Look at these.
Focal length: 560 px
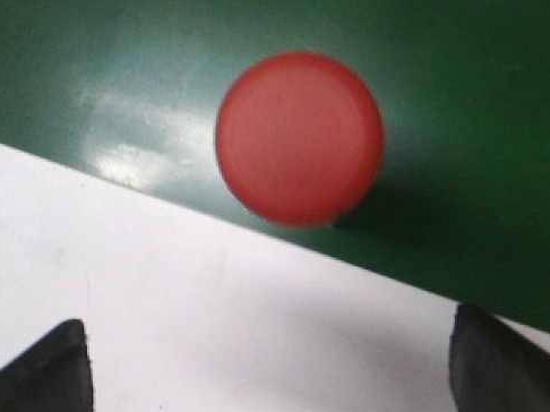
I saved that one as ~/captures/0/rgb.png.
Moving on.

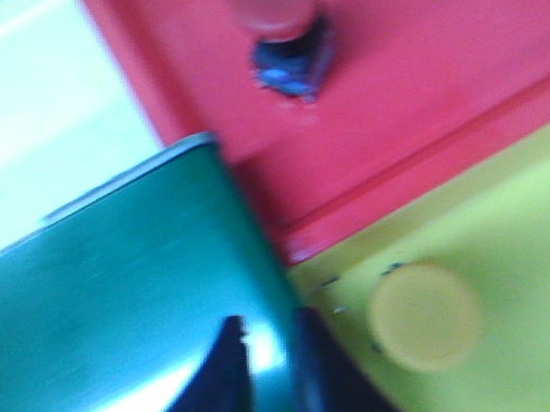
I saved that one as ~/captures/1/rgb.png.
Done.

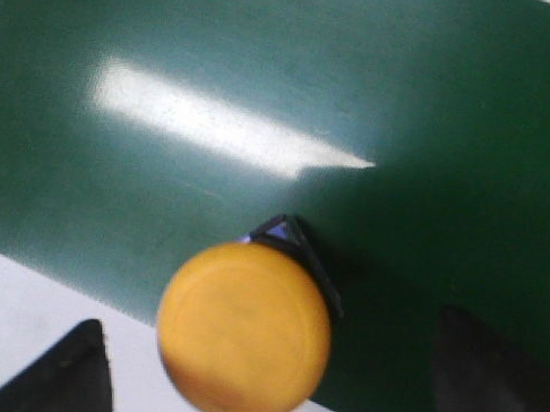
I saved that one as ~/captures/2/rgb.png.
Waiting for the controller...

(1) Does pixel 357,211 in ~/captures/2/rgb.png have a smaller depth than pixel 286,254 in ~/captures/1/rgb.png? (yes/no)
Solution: yes
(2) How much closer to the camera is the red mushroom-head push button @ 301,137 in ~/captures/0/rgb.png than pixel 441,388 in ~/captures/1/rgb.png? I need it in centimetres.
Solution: 17.6 centimetres
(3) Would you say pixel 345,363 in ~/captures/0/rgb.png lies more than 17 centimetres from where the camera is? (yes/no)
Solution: yes
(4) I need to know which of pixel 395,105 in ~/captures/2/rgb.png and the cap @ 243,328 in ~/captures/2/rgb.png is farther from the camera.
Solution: pixel 395,105 in ~/captures/2/rgb.png
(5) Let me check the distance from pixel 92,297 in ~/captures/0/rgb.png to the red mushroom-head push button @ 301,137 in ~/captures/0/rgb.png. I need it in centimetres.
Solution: 22.0 centimetres
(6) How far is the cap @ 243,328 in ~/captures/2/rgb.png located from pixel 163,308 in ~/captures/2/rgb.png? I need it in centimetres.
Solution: 1.8 centimetres
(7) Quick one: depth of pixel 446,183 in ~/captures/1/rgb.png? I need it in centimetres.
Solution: 25.3 centimetres
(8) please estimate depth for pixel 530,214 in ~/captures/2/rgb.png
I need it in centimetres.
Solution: 18.1 centimetres
